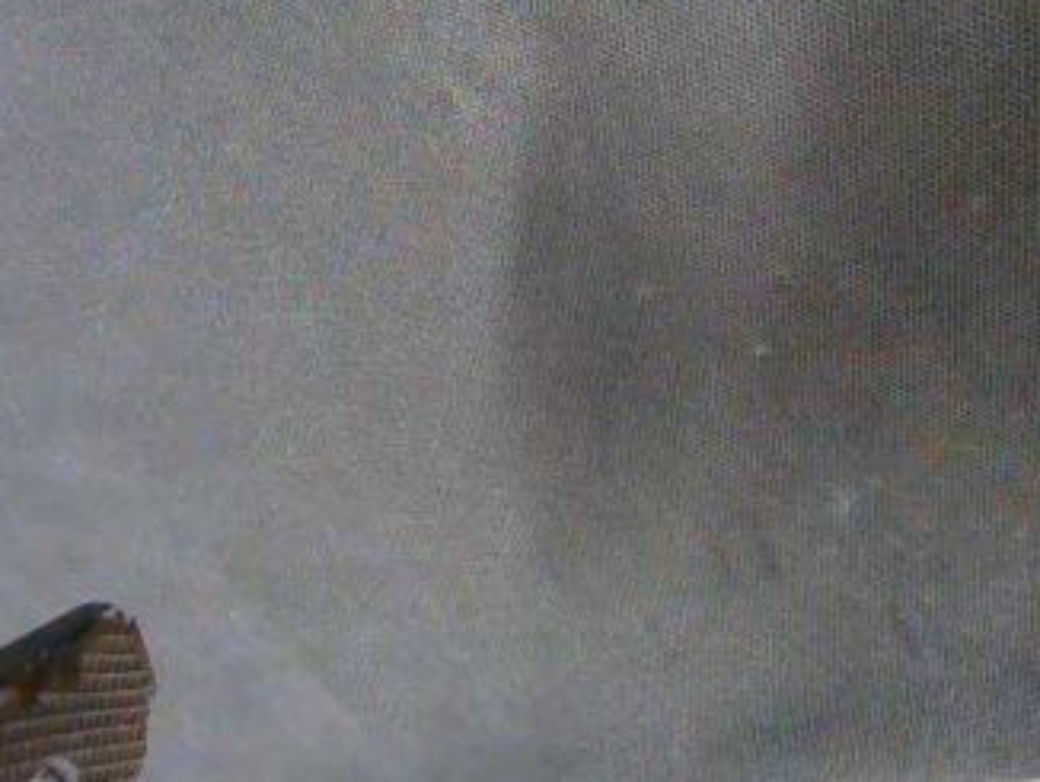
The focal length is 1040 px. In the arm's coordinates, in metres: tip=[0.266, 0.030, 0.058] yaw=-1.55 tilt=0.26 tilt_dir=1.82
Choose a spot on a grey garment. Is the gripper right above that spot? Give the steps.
Grey garment: pixel (435, 218)
Where the gripper would land: (744, 312)
Error right in the image: about -0.049 m
Error up in the image: about 0.008 m
Image right, in the arm's axes = (cos(yaw), sin(yaw)) = (cos(-1.55), sin(-1.55)) = (0.021, -1.000)
Image up, in the arm's axes = (-sin(yaw), cos(yaw)) = (1.000, 0.021)
Move = error right * image right + error up * image up = -0.049 * (0.021, -1.000) + 0.008 * (1.000, 0.021) = (0.007, 0.049) m
Target = tip + move = (0.266, 0.030) + (0.007, 0.049) = (0.273, 0.079) m
Distance to move = sqrt(0.007^2 + 0.049^2) = 0.049 m
Lined up (within 0.02 m)? 0.049 >= 0.02, so no
